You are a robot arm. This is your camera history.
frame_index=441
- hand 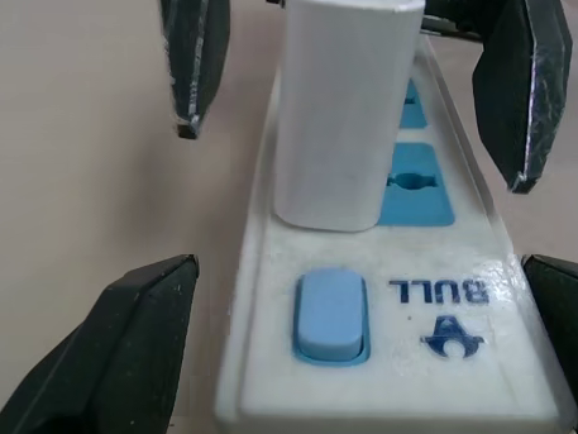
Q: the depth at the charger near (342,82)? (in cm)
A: Around 8.5 cm.
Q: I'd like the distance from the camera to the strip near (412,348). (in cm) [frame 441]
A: Around 8.2 cm.
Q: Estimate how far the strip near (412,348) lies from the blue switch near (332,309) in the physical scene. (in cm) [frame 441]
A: Around 1.5 cm.
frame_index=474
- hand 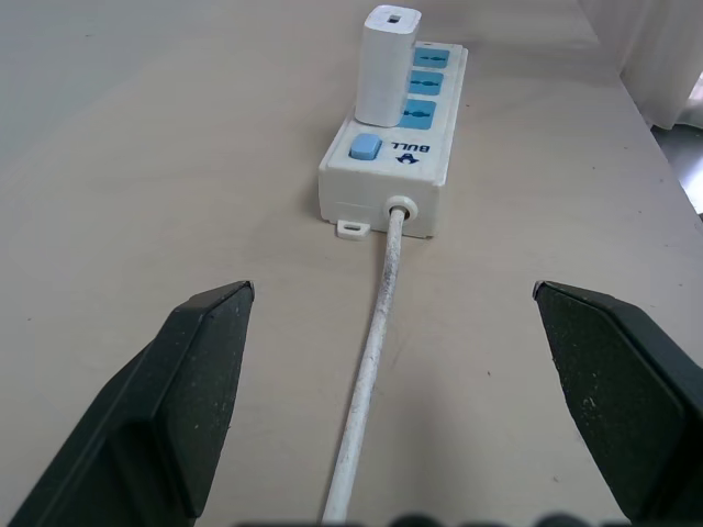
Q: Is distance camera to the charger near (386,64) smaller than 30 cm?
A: Yes.
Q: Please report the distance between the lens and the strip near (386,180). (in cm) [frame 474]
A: Around 18.4 cm.
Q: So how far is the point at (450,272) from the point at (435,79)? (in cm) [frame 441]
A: Around 8.7 cm.
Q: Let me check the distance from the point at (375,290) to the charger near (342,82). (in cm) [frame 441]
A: Around 3.8 cm.
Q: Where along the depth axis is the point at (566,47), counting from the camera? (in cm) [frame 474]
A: Around 37.3 cm.
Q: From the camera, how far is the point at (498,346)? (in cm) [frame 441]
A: Around 8.1 cm.
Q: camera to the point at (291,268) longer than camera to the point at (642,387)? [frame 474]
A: Yes.
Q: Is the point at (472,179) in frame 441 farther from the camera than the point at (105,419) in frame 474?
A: Yes.
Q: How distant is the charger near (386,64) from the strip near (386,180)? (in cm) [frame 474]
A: Around 5.3 cm.
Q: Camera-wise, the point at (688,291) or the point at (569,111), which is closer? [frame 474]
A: The point at (688,291).
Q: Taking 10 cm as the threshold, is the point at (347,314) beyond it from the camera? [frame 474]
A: Yes.
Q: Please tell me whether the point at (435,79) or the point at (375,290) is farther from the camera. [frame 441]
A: The point at (435,79).
